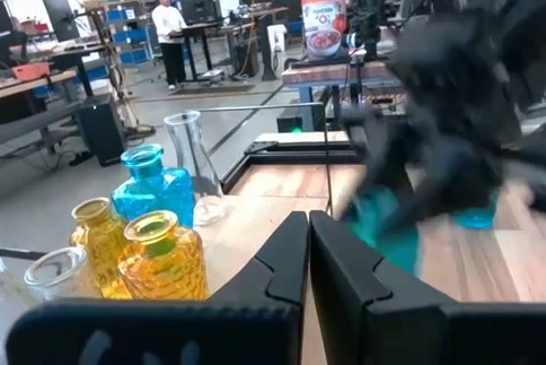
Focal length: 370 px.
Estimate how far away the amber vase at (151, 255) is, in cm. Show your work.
True size ≈ 6.9 cm
Edge pixels: (122, 255), (202, 255)
Size in pixels = 202 - 122 = 80 px
Distance from the camera = focal length × true size / size in pixels = 370 × 6.9 / 80 = 31.9 cm
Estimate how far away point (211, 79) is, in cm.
524.5
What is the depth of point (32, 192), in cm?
300.7
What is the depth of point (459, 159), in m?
0.22
